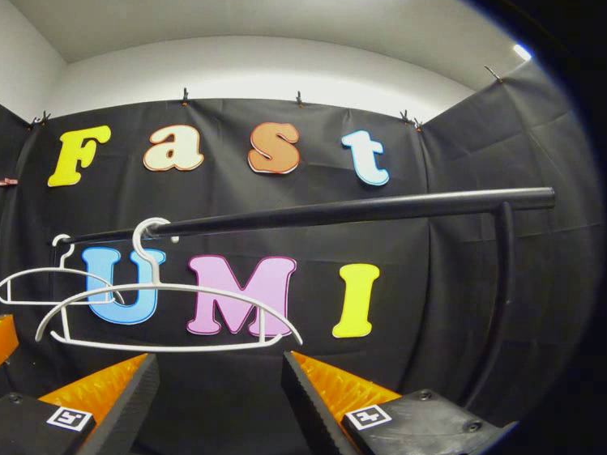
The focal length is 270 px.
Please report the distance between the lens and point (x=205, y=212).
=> 78.6 centimeters
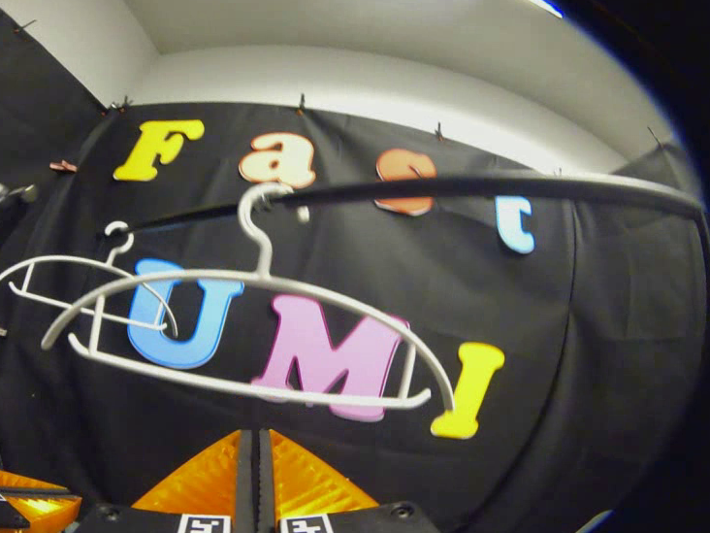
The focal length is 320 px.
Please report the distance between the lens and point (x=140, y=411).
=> 53.6 centimeters
